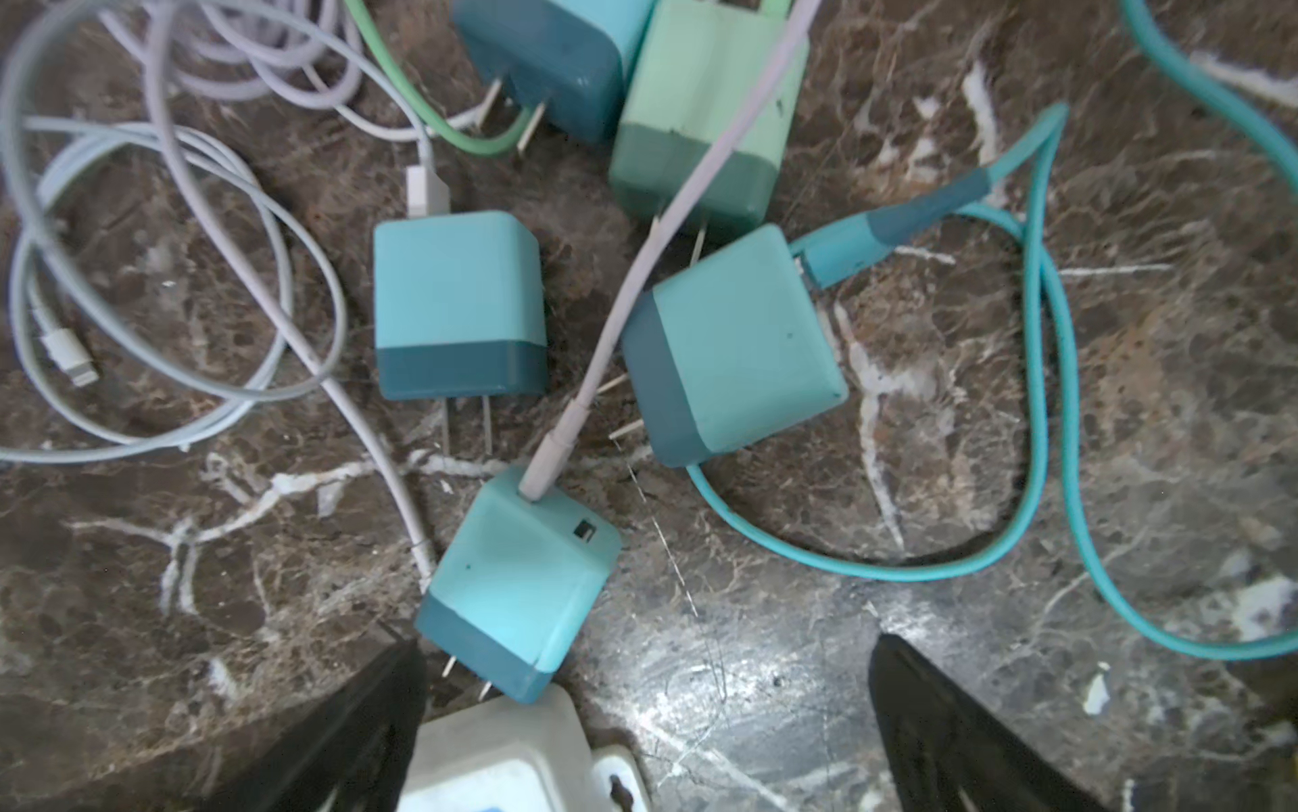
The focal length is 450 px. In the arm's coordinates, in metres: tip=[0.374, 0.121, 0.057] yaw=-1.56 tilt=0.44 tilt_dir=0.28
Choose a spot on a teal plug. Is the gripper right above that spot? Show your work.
Teal plug: pixel (732, 367)
Going straight down, the gripper lands at: (663, 567)
Offset right in the picture ≈ 0.020 m
Offset up in the picture ≈ 0.057 m
Picture right, in the arm's axes = (cos(yaw), sin(yaw)) = (cos(-1.56), sin(-1.56)) = (0.011, -1.000)
Picture up, in the arm's axes = (-sin(yaw), cos(yaw)) = (1.000, 0.011)
Move = offset right × picture right + offset up × picture up = 0.020 × (0.011, -1.000) + 0.057 × (1.000, 0.011) = (0.057, -0.019) m
Target = tip + move = (0.374, 0.121) + (0.057, -0.019) = (0.431, 0.102) m
Length of the move = √(0.057² + (-0.019)²) = 0.060 m
Lined up (within 0.02 m)? 0.060 ≥ 0.02, so no
